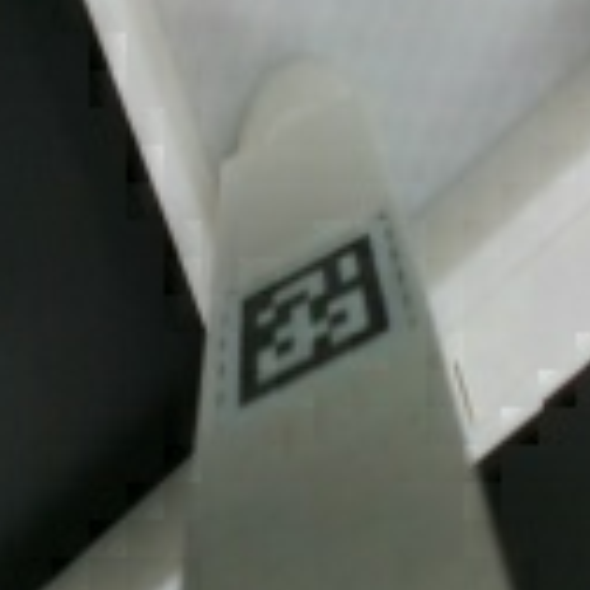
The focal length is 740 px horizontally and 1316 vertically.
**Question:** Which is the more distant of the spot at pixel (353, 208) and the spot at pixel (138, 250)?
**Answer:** The spot at pixel (138, 250)

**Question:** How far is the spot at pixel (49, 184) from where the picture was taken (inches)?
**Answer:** 7.1 inches

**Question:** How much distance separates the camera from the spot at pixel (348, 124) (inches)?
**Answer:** 5.2 inches

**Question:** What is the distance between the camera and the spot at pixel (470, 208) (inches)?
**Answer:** 6.8 inches

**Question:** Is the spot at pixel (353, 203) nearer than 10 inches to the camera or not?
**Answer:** Yes

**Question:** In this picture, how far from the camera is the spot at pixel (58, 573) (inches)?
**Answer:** 8.1 inches

